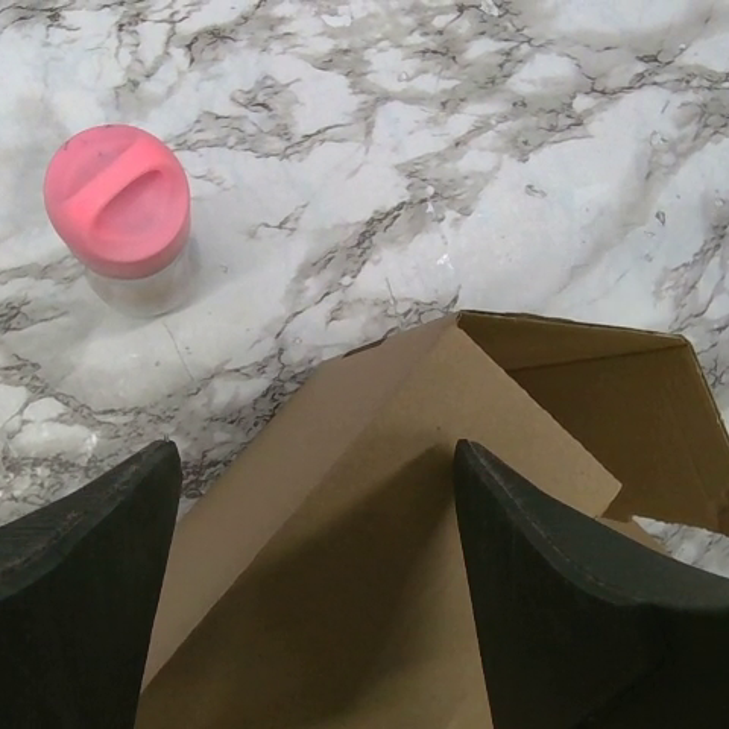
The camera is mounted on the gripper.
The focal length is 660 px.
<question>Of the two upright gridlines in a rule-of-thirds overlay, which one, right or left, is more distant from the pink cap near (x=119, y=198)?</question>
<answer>Right</answer>
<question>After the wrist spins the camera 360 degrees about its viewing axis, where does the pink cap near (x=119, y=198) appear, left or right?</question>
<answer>Left</answer>
